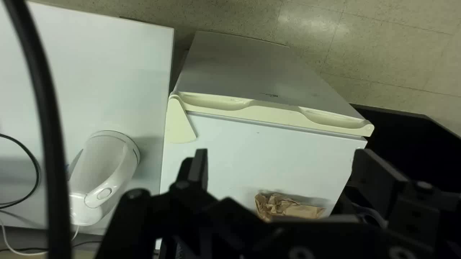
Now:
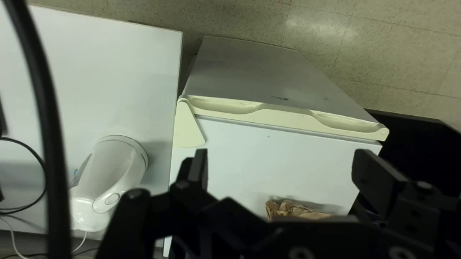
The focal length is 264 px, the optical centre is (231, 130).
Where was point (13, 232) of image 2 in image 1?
[4, 227]
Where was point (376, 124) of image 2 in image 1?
[362, 120]
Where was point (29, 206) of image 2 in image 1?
[20, 201]
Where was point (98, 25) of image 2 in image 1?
[89, 20]
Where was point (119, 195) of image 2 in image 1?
[111, 190]
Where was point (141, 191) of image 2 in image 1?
on the gripper
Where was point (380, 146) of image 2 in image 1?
[365, 141]
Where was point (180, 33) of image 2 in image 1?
[171, 29]
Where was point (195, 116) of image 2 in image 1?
[186, 112]
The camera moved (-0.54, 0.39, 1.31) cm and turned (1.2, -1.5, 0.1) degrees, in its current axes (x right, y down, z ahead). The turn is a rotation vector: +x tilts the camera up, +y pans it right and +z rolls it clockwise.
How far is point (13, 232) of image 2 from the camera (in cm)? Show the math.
In image 1: (4, 227)
Lens distortion: small
Without the rotation = (4, 227) rotated by (-1.2, 1.5, -0.1) degrees = (14, 232)
Parallax in x = 14 − 13 = 1 px, too small to triangulate
Depth by eye ≈ 100.7 cm
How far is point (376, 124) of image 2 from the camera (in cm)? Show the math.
In image 1: (362, 120)
Lens distortion: small
Without the rotation = (362, 120) rotated by (-1.2, 1.5, -0.1) degrees = (371, 125)
Parallax in x = 371 − 376 = -5 px, too small to triangulate
Depth by eye ≈ 60.0 cm
